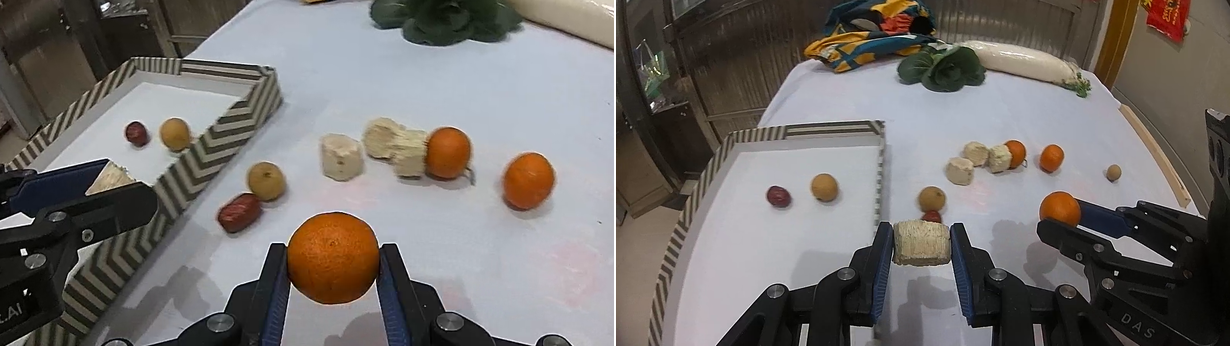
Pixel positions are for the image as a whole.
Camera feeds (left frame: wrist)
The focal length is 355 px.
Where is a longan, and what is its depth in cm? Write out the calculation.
Position in the image: (266, 179)
Opposite edges: (251, 166), (281, 196)
Apparent span = sqrt((281 - 251)^2 + (196 - 166)^2) = 42 px
True span ≈ 2.7 cm
Distance = focal length * true span / apparent span = 355 * 2.7 / 42 = 22.8 cm
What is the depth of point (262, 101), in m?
0.28
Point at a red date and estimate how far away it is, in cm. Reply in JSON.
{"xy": [239, 213], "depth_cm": 20.8}
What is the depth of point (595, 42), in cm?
32.6
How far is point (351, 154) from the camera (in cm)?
22.5
